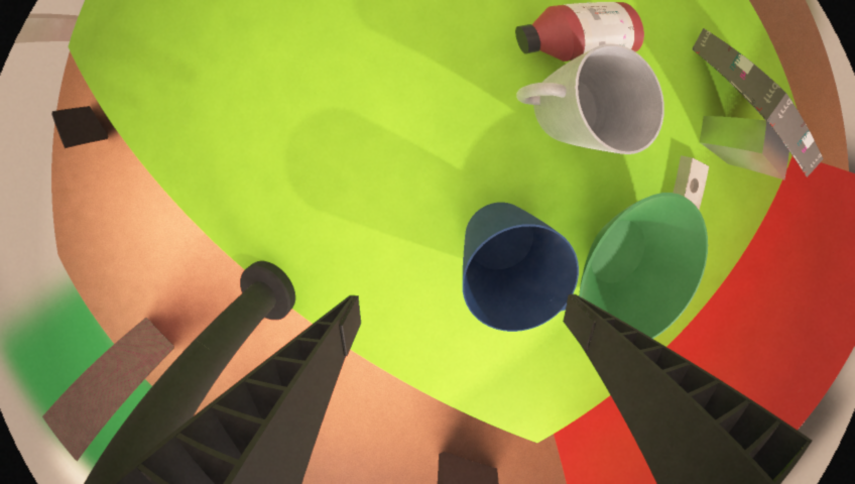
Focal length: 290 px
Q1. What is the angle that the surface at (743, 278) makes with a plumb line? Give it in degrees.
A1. 0

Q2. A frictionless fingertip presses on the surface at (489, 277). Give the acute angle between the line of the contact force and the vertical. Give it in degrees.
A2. 85

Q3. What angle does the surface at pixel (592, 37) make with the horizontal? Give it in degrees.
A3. 31

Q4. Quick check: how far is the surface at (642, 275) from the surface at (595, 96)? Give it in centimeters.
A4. 24

